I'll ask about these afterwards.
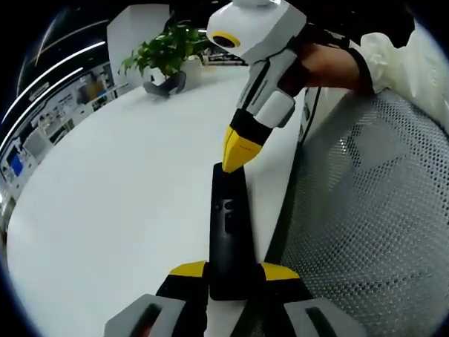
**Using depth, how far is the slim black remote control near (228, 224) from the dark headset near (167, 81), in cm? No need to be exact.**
62 centimetres

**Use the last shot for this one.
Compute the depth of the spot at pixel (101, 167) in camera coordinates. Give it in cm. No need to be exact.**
24 centimetres

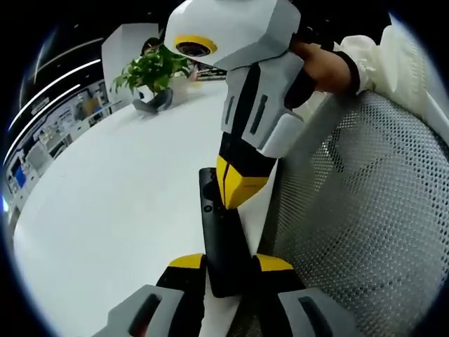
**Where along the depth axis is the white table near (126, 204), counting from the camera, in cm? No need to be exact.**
17 centimetres

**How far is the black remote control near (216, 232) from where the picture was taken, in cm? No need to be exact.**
11 centimetres

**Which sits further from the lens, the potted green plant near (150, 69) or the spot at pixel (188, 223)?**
the potted green plant near (150, 69)

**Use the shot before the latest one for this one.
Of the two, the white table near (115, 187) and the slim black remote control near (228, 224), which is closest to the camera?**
the slim black remote control

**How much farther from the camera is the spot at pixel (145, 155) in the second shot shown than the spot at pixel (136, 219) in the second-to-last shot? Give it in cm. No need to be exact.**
10 centimetres

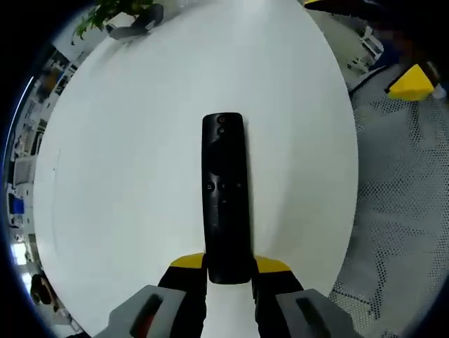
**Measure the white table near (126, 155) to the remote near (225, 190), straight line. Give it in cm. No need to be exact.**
14 centimetres

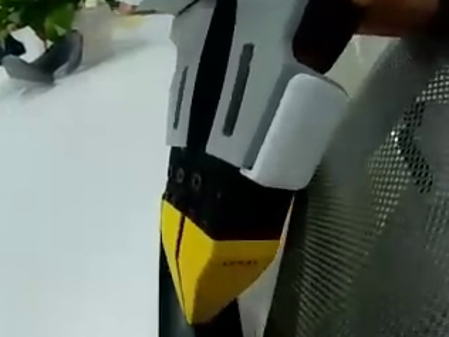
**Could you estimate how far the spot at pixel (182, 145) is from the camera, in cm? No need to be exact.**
11 centimetres

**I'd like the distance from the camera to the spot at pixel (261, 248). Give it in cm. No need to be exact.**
9 centimetres

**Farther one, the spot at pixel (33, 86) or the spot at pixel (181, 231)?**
the spot at pixel (33, 86)

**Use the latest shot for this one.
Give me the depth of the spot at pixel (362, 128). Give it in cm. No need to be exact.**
19 centimetres

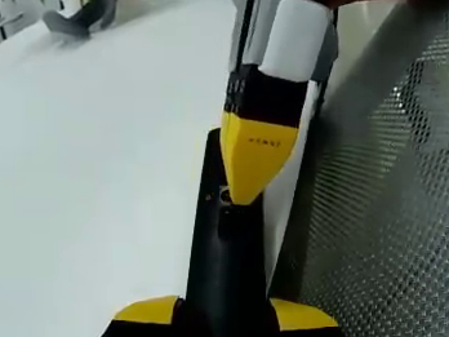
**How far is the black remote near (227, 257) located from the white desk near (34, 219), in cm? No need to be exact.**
15 centimetres

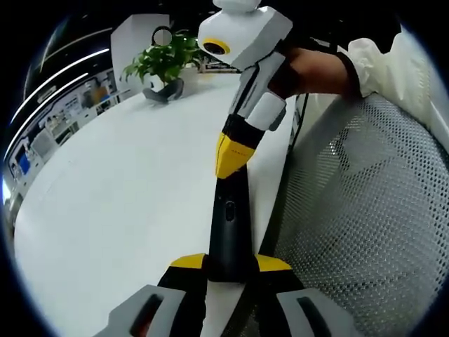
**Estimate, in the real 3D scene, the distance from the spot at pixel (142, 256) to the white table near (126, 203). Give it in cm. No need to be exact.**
8 centimetres

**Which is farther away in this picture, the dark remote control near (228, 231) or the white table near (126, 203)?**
the white table

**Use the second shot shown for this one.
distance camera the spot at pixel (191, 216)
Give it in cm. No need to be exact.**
16 centimetres

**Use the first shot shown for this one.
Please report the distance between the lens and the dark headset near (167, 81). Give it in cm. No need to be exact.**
54 centimetres

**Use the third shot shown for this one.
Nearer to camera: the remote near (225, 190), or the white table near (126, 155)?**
the remote

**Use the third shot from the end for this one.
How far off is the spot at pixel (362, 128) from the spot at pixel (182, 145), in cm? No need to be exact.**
13 centimetres

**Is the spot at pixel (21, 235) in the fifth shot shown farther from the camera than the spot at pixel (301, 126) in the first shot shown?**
no

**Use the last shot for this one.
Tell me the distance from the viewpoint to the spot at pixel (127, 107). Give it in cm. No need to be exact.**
57 centimetres

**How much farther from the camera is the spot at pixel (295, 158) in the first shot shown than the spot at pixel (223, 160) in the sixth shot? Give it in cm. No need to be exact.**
8 centimetres

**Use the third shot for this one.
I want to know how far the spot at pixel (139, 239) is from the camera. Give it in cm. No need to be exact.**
14 centimetres

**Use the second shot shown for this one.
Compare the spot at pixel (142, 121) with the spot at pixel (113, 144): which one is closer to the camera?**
the spot at pixel (113, 144)

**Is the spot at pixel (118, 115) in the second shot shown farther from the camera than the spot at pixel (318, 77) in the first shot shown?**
yes

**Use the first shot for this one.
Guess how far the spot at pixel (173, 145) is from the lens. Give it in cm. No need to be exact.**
27 centimetres

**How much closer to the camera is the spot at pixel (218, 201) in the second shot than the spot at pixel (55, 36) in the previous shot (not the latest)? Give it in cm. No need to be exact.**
40 centimetres

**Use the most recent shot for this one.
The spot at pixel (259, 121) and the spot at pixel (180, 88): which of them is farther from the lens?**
the spot at pixel (180, 88)

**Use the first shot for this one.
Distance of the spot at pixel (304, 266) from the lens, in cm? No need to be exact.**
11 centimetres

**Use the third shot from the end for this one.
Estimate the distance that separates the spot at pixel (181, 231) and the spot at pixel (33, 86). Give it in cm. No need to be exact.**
59 centimetres

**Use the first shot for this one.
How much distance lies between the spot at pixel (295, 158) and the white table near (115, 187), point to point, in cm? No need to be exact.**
28 centimetres

